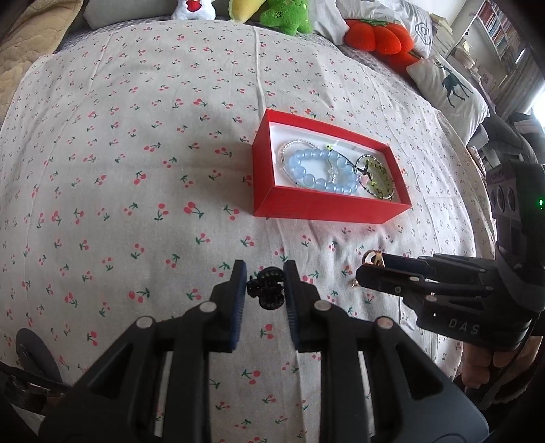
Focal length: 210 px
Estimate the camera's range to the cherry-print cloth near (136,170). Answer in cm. 17.9 centimeters
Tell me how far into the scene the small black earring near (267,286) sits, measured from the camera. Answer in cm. 11.5 centimeters
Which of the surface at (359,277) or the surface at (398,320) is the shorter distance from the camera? The surface at (359,277)
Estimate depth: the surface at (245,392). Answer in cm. 12.6 centimeters
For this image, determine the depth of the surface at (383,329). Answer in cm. 6.1 centimeters
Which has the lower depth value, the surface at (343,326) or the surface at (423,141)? The surface at (343,326)
